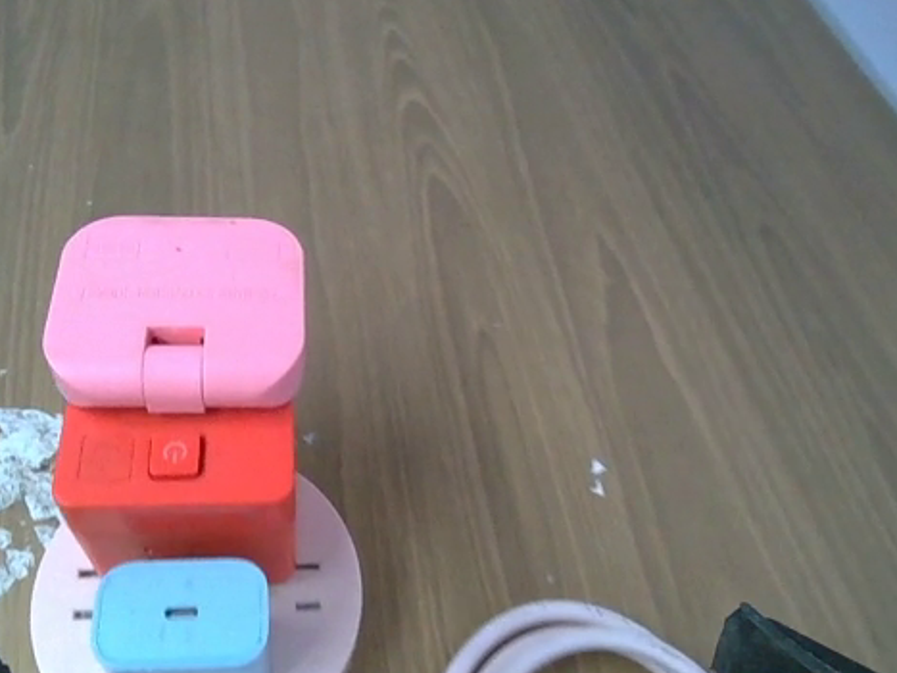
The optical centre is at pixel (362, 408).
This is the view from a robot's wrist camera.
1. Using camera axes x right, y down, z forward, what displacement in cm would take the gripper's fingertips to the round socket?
(-1.2, 2.1, 13.9)
